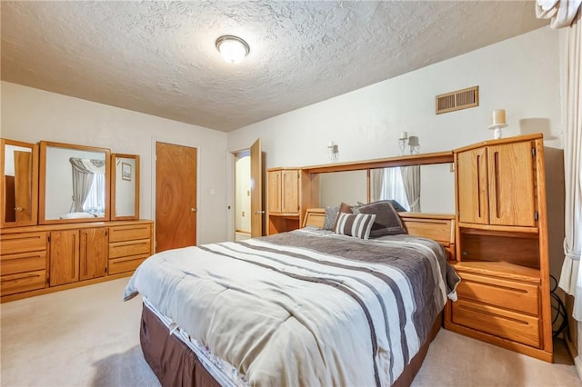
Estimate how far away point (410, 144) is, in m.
2.645
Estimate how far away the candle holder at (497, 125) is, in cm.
198.3
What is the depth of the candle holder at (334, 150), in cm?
333.2
